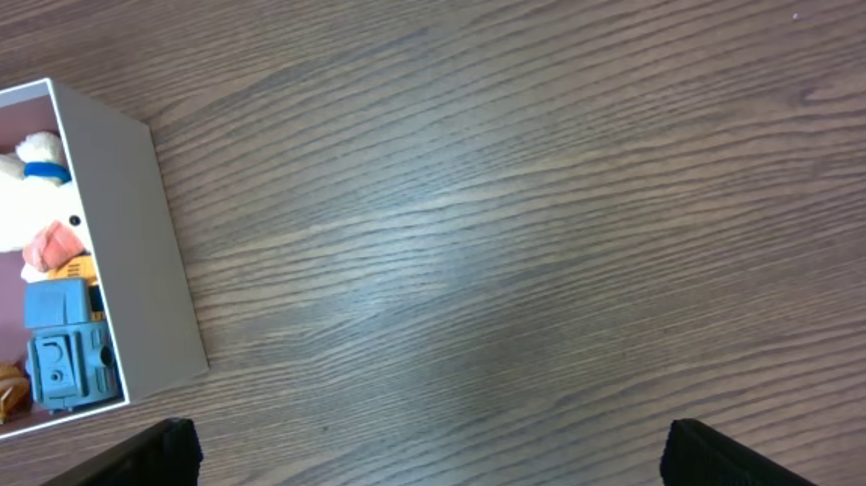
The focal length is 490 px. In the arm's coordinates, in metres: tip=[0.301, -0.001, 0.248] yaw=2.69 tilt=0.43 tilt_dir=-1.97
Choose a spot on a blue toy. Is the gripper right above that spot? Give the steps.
Blue toy: at (71, 367)
Spot straight below the gripper: (433, 318)
Gap right in the picture: about -0.217 m
Gap up in the picture: about -0.026 m
Picture right, in the arm's axes = (cos(yaw), sin(yaw)) = (cos(2.69), sin(2.69)) = (-0.900, 0.436)
Picture up, in the arm's axes = (-sin(yaw), cos(yaw)) = (-0.436, -0.900)
Move = gap right * picture right + gap up * picture up = -0.217 * (-0.900, 0.436) + (-0.026) * (-0.436, -0.900) = (0.207, -0.071) m
Goal = tip + move = (0.301, -0.001) + (0.207, -0.071) = (0.508, -0.072) m
Length of the move = sqrt(0.207^2 + (-0.071)^2) = 0.219 m
Lined up (within 0.02 m)? 0.219 >= 0.02, so no
